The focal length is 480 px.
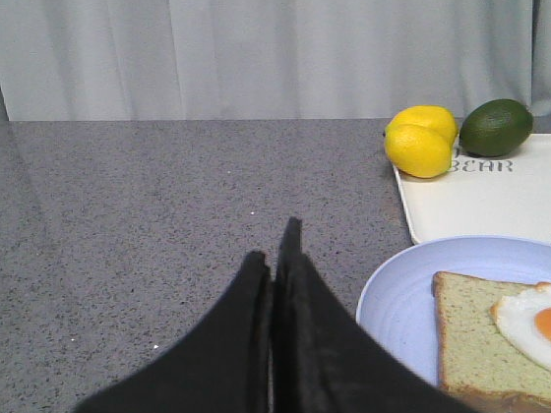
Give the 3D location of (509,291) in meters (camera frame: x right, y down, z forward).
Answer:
(0.172, 0.062, 0.359)

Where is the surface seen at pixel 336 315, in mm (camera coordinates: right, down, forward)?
(11, 20, 90)

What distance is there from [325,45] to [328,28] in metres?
0.03

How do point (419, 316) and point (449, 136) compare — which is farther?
point (449, 136)

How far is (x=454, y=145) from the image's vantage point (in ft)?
2.06

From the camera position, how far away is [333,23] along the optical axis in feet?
2.21

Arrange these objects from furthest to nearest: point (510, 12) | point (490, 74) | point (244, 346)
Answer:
point (490, 74) > point (510, 12) > point (244, 346)

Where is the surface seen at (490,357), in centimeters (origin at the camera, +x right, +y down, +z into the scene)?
(13.5, 9.4, 30.9)

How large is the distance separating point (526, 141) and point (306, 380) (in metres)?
0.65

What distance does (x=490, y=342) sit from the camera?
0.32 meters

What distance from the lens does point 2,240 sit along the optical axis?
0.49m

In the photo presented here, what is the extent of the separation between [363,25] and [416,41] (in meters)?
0.08

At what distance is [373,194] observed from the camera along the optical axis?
0.54m

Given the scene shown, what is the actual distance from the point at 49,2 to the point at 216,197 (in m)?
0.40

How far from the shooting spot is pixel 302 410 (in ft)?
0.24

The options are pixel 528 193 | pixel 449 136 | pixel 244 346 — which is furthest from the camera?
pixel 449 136

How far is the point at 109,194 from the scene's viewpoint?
56.6 cm

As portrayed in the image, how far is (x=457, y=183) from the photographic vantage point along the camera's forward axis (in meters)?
0.55

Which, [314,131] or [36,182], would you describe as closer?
[36,182]

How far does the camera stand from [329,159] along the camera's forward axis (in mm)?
621

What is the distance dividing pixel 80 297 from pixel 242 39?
0.44 m

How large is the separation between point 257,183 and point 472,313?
29.9 cm

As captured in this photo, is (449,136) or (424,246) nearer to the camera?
(424,246)
